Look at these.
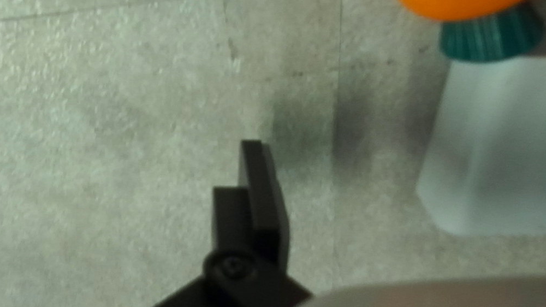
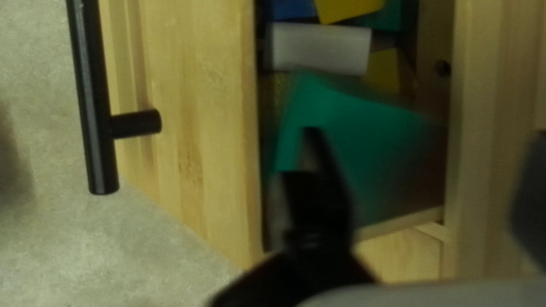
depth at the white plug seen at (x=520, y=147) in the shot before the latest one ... 6 inches
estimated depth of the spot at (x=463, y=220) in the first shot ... 6 inches
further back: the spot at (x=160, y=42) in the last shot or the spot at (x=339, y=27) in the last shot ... the spot at (x=339, y=27) in the last shot
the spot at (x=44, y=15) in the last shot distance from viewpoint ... 11 inches
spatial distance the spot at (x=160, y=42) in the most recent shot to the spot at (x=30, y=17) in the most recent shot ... 4 inches
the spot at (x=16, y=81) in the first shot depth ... 6 inches
